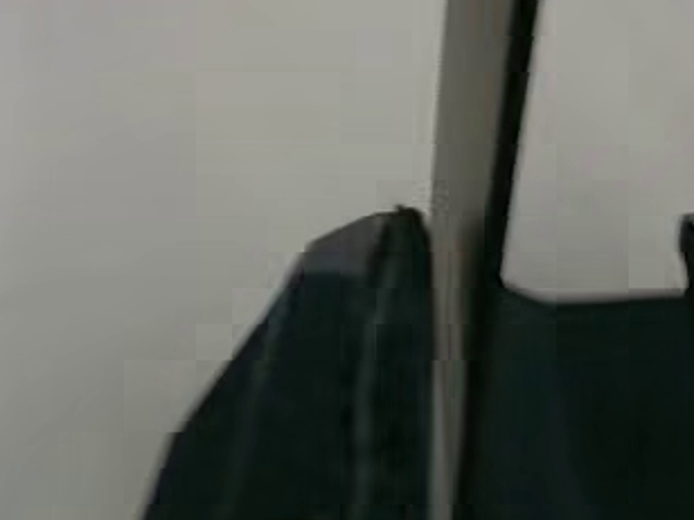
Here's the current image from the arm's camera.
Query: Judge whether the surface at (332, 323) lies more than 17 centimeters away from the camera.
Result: nope
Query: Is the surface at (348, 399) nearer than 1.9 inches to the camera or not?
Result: nope
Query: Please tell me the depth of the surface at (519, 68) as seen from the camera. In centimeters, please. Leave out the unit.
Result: 6.2
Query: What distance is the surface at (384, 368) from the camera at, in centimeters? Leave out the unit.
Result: 6.7
